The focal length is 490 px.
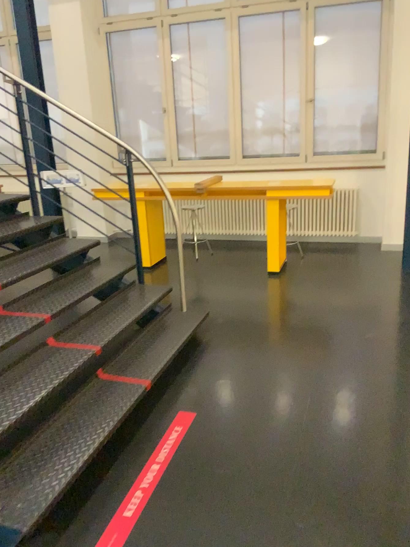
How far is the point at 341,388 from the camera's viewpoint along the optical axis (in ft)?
9.02

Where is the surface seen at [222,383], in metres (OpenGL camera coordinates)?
(0.10, -0.65, -2.89)

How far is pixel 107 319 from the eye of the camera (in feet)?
10.1

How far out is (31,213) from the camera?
375 centimetres

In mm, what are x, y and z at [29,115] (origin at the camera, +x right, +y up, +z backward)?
(-1352, 1221, -3744)

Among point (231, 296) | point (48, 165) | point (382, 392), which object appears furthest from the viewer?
point (231, 296)

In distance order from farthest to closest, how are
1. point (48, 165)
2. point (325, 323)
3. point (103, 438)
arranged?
point (48, 165) → point (325, 323) → point (103, 438)

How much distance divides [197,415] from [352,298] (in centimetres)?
204

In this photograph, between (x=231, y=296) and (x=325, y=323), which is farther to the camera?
(x=231, y=296)

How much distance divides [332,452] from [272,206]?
9.45ft

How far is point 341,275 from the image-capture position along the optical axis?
15.3ft

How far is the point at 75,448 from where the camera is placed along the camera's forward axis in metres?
2.08

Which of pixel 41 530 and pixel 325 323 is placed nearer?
pixel 41 530

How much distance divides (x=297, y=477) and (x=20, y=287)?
192cm

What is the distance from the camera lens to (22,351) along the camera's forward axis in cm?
249

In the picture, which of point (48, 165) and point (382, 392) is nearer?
point (382, 392)

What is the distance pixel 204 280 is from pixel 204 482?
2.71 m

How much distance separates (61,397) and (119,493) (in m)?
0.63

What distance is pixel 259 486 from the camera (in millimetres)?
2057

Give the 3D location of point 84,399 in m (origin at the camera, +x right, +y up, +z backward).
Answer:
(-0.61, -0.64, -2.49)

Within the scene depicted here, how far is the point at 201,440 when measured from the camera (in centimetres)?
238

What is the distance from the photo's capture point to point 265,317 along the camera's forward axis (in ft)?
12.6

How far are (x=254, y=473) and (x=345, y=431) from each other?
531 millimetres
